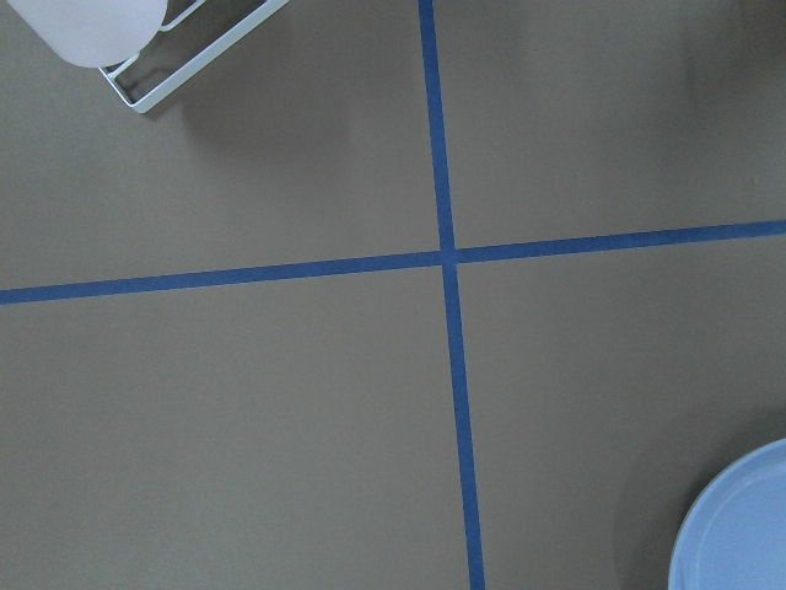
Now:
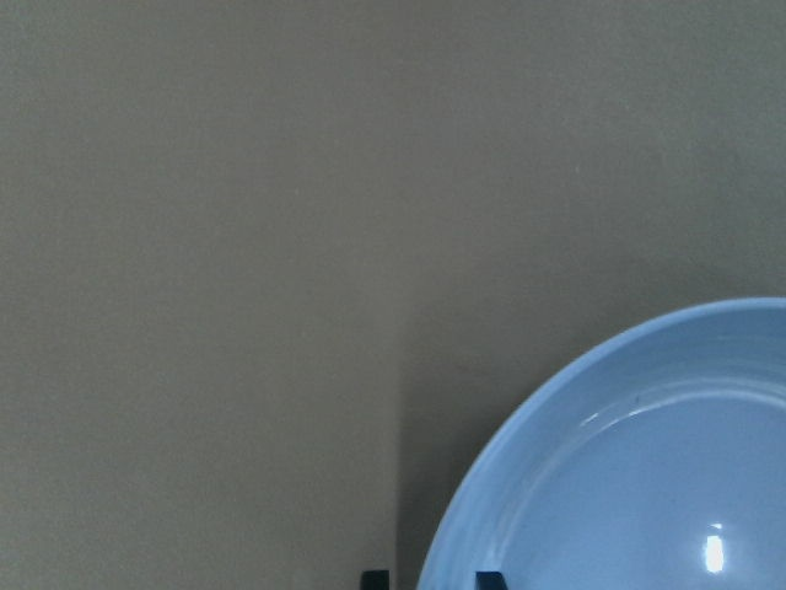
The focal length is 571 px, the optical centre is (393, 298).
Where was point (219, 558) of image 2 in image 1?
[585, 556]
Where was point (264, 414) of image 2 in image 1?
[596, 494]
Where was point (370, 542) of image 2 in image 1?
[649, 545]
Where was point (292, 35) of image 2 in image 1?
[587, 327]
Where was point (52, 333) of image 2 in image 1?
[505, 468]
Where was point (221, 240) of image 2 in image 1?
[568, 421]
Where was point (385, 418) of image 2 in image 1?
[649, 491]
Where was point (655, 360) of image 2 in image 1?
[774, 455]
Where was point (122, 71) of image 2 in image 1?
[518, 355]
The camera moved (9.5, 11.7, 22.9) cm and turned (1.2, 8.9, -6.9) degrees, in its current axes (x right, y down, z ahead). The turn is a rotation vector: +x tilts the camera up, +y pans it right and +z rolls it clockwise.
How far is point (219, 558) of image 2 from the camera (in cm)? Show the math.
Same point in image 1: (585, 556)
Lens distortion: small
Without the rotation = (585, 556) rotated by (-1.2, -8.9, 6.9) degrees = (460, 577)
Shift in x = 460 - 219 = 241 px
Pixels from centre = 460 - 393 = 67 px
Depth = (focal length * move right - pixels from centre * move ahead) / shift = (571 * 9.5 - 67 * 22.9) / 241 = (5424.5 - 1534.3) / 241 = 3890.2 / 241 = 16.1 cm
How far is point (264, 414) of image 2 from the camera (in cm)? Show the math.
Same point in image 1: (596, 494)
Lens distortion: small
Without the rotation = (596, 494) rotated by (-1.2, -8.9, 6.9) degrees = (477, 517)
Shift in x = 477 - 264 = 213 px
Pixels from centre = 477 - 393 = 84 px
Depth = (focal length * move right - pixels from centre * move ahead) / shift = (571 * 9.5 - 84 * 22.9) / 213 = (5424.5 - 1923.6) / 213 = 3500.9 / 213 = 16.4 cm
